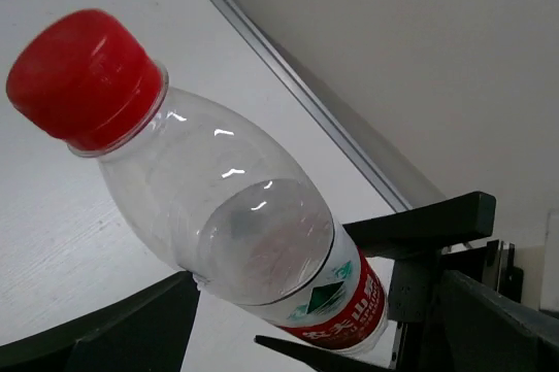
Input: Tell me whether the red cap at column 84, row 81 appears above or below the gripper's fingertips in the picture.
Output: In the picture, the red cap at column 84, row 81 is above the gripper's fingertips.
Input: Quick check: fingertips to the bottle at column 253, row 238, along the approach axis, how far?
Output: Still 0.010 m.
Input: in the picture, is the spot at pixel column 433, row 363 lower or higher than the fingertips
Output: The spot at pixel column 433, row 363 is lower in the picture.
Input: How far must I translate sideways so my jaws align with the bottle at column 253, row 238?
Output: Around 0.023 m to the left.
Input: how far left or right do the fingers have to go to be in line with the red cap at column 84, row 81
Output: 0.054 m to the left, approximately.
